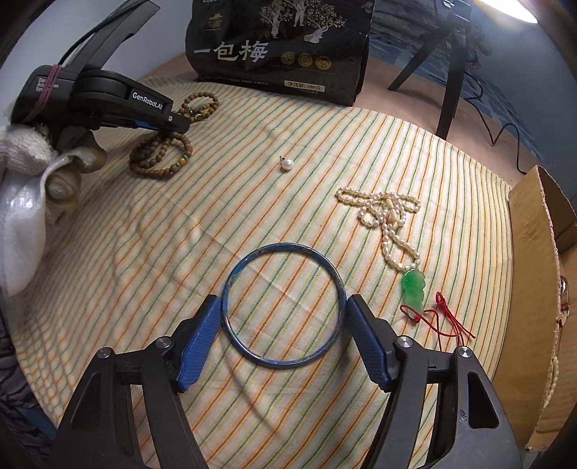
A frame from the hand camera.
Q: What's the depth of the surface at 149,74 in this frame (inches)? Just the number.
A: 12.0
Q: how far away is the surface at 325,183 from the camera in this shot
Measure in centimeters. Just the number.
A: 15.6
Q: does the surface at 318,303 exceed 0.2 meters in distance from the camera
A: Nope
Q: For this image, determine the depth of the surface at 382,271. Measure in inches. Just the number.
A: 4.9
